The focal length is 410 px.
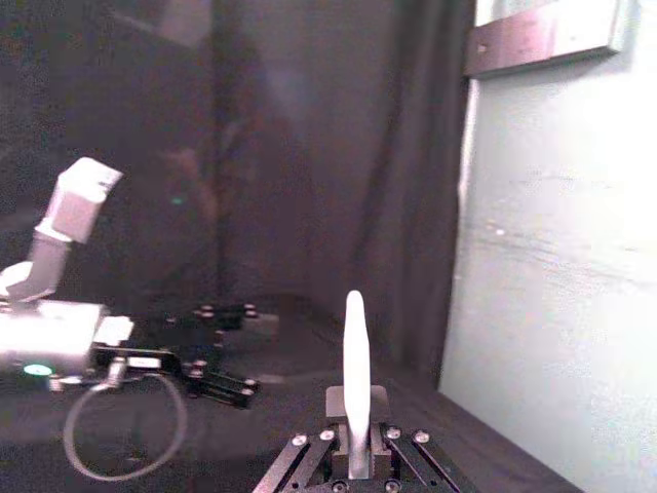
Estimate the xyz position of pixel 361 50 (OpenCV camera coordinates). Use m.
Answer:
(0.066, -0.377, 0.770)

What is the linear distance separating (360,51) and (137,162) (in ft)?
1.513

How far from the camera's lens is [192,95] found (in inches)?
27.64

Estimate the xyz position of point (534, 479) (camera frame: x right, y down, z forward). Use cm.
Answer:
(19.1, 21.4, 37.1)

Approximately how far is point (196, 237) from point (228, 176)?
0.433 feet

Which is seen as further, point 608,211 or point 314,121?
point 314,121

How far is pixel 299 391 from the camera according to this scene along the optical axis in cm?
49.2

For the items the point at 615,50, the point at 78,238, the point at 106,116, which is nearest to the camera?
the point at 78,238

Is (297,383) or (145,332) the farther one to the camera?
(297,383)

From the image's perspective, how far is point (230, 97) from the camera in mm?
726

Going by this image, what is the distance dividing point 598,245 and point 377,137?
1.424ft

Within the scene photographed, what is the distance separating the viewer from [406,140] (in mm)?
818

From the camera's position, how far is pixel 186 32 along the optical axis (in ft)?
2.209

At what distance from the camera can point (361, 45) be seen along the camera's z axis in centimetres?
76.8

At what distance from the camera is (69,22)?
24.39 inches

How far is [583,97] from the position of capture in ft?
2.095

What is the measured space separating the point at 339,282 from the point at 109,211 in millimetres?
460

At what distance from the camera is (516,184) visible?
74.5 cm

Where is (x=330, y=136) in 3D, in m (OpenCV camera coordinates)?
(0.005, -0.220, 0.798)

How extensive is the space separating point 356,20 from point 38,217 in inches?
26.00

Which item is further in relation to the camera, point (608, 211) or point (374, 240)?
point (374, 240)

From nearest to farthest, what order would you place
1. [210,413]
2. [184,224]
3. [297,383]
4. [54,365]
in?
1. [54,365]
2. [210,413]
3. [297,383]
4. [184,224]

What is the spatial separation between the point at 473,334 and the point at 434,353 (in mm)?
94
